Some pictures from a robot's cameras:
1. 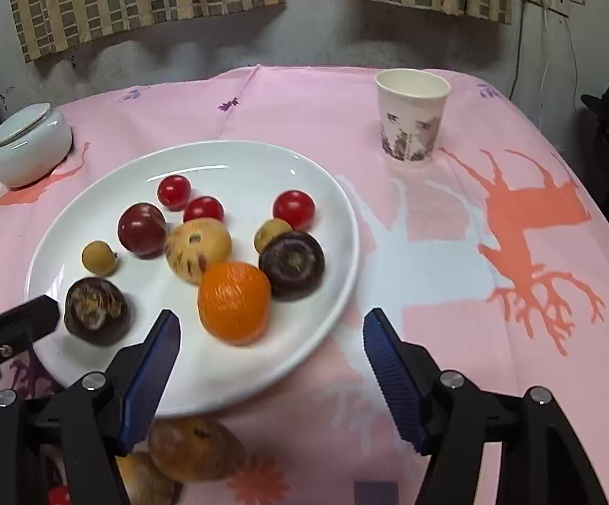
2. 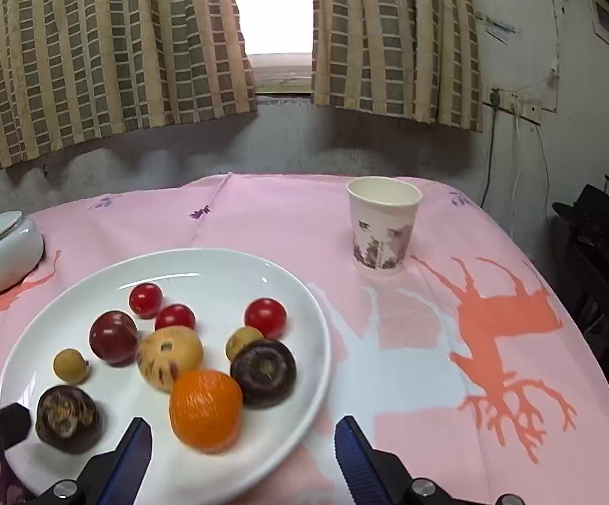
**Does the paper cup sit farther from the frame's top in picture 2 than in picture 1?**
yes

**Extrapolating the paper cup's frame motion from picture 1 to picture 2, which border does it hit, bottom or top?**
bottom

